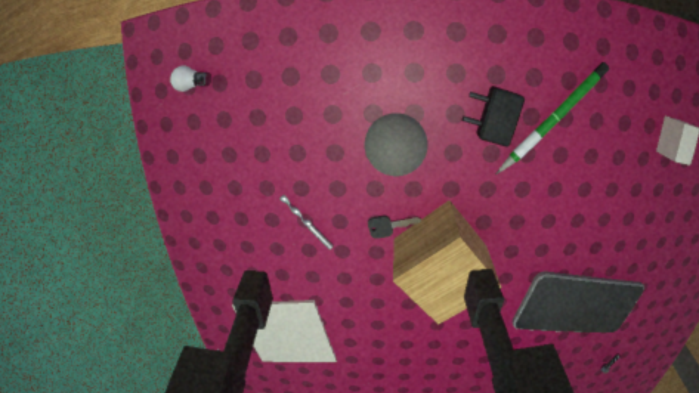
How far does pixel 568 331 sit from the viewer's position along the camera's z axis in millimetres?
324

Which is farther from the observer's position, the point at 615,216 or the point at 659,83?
the point at 615,216

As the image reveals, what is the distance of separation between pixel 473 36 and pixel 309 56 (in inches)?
4.87

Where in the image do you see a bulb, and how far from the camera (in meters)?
(189,79), 0.251 meters

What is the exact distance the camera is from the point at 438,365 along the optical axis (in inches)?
14.76

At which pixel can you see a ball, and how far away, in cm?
[396, 144], 22.5 cm

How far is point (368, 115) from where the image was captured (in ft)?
0.87

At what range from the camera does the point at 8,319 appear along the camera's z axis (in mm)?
303

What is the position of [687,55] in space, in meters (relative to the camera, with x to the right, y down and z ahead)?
(0.305, -0.126, 0.192)

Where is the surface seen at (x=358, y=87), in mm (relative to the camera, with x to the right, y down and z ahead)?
(6, -82, 256)

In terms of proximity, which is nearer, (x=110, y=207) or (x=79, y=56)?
(x=79, y=56)

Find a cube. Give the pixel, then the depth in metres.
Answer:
(439, 262), 0.242 metres

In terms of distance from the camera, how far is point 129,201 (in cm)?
60.0

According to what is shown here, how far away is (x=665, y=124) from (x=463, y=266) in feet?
0.77

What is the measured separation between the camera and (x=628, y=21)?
0.20 m

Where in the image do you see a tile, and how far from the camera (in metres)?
(294, 334), 0.372 metres

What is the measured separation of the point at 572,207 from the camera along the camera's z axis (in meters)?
0.27

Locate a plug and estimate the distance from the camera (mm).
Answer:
(497, 115), 235 mm

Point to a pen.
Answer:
[556,115]

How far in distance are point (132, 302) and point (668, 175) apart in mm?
857

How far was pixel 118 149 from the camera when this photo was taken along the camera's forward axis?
56.5cm

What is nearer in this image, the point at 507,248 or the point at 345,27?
the point at 345,27

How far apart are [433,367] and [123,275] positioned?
22.59 inches
